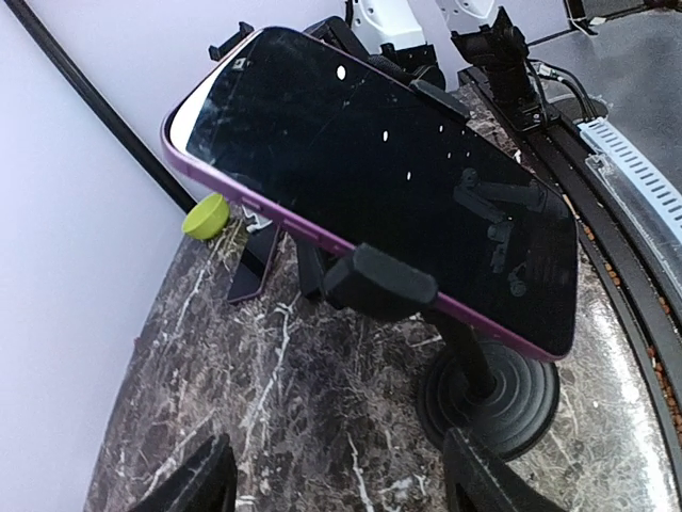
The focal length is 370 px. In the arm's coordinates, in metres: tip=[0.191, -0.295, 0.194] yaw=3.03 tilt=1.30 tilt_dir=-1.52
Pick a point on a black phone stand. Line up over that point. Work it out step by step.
Black phone stand: pixel (482, 386)
Going straight down, the gripper lands at: (475, 507)
Offset right in the image: about 0.027 m
Offset up in the image: about 0.076 m
Image right, in the arm's axes = (cos(yaw), sin(yaw)) = (cos(3.03), sin(3.03)) = (-0.994, 0.111)
Image up, in the arm's axes = (-sin(yaw), cos(yaw)) = (-0.111, -0.994)
Move = offset right * image right + offset up * image up = 0.027 * (-0.994, 0.111) + 0.076 * (-0.111, -0.994) = (-0.035, -0.073) m
Target = tip + move = (0.191, -0.295) + (-0.035, -0.073) = (0.156, -0.368) m
Distance to move = sqrt((-0.035)^2 + (-0.073)^2) = 0.081 m
Lined up already (within 0.02 m)? 0.081 >= 0.02, so no
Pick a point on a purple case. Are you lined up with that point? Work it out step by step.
Purple case: pixel (190, 165)
Going straight down, the gripper lands at: (475, 507)
Offset right in the image: about 0.001 m
Offset up in the image: about 0.043 m
Image right, in the arm's axes = (cos(yaw), sin(yaw)) = (cos(3.03), sin(3.03)) = (-0.994, 0.111)
Image up, in the arm's axes = (-sin(yaw), cos(yaw)) = (-0.111, -0.994)
Move = offset right * image right + offset up * image up = 0.001 * (-0.994, 0.111) + 0.043 * (-0.111, -0.994) = (-0.006, -0.043) m
Target = tip + move = (0.191, -0.295) + (-0.006, -0.043) = (0.185, -0.338) m
Distance to move = sqrt((-0.006)^2 + (-0.043)^2) = 0.043 m
Lined up (within 0.02 m)? 0.043 >= 0.02, so no
